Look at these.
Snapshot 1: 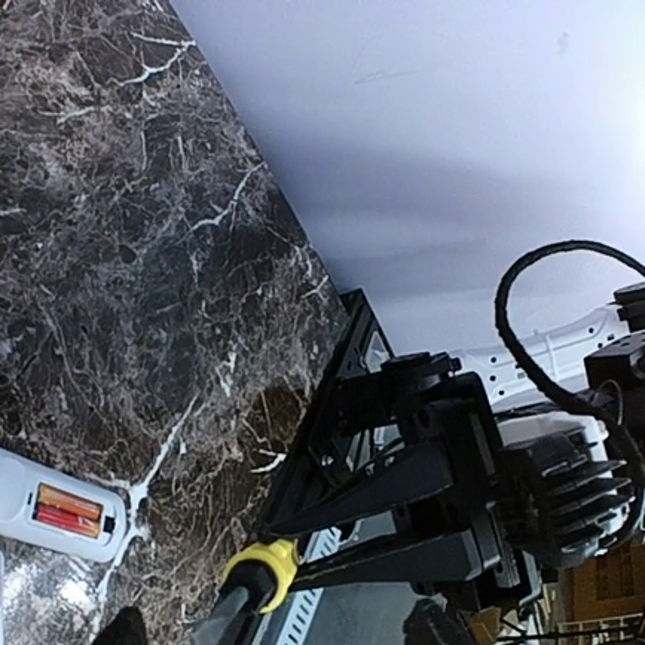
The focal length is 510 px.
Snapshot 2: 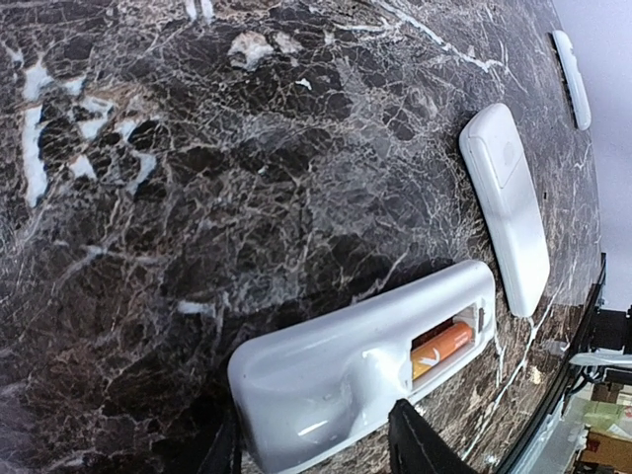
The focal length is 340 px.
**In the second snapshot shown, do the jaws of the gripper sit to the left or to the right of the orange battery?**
Left

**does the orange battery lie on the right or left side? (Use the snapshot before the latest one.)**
Left

